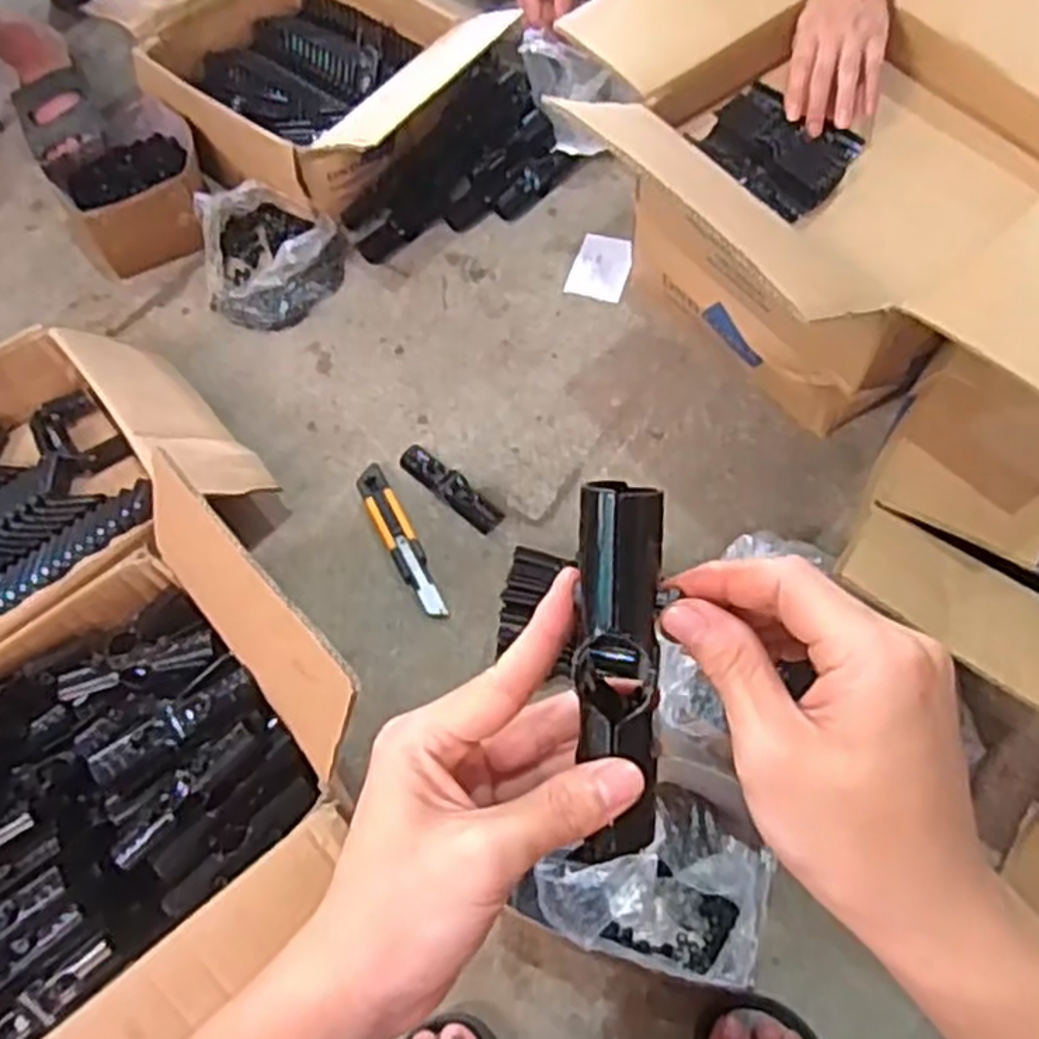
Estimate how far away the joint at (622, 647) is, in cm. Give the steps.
Edges: (620, 482), (611, 860)
True size across the line of sight: about 13.9 cm
Apparent size = sqrt((620 - 611)^2 + (860 - 482)^2) = 378 px
Focal length: about 920 px
Depth = focal length * true size / apparent size = 920 * 13.9 / 378 = 33.8 cm
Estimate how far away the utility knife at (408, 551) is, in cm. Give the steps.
Edges: (363, 471), (443, 619)
True size across the line of sight: about 17.2 cm
Apparent size = sqrt((443 - 363)^2 + (619 - 471)^2) = 168 px
Depth = focal length * true size / apparent size = 920 * 17.2 / 168 = 94.2 cm
